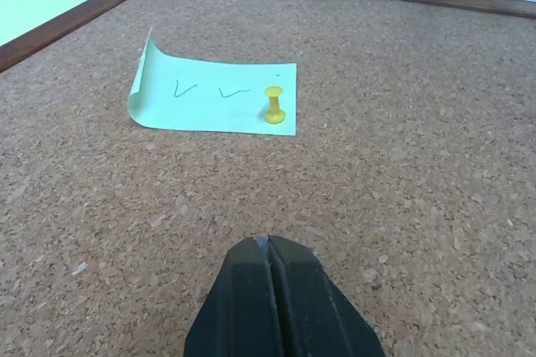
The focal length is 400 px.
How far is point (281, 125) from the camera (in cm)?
14.9
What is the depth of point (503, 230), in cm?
11.3
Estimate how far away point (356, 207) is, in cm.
12.0
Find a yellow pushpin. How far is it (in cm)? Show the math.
Position in the image: (275, 116)
Edge pixels: (275, 86), (275, 123)
Apparent span = 123 - 86 = 37 px
Actual span ≈ 1.3 cm
Distance = focal length × actual span / apparent span = 400 × 1.3 / 37 = 14.1 cm
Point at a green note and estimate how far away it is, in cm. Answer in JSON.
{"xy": [183, 95], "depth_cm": 16.5}
